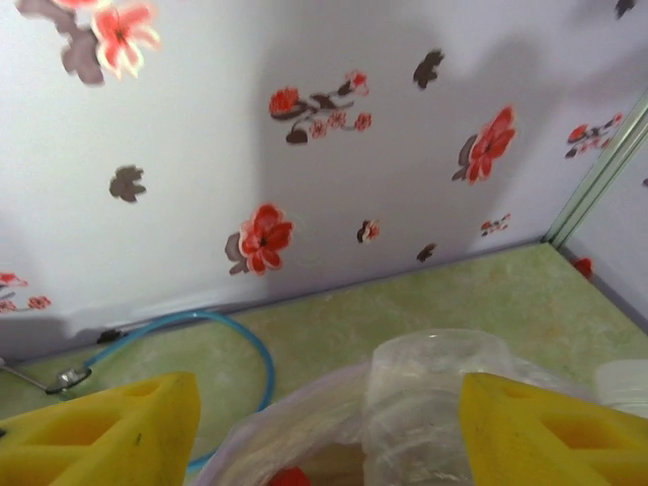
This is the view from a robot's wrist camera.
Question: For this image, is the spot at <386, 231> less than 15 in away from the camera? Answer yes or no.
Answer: No.

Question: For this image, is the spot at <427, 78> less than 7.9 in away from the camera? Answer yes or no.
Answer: No.

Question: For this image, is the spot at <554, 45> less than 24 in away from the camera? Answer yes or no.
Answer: Yes.

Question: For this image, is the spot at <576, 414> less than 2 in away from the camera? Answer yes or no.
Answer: No.

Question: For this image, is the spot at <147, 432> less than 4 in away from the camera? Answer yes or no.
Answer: Yes.

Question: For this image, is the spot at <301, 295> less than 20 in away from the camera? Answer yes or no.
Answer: No.

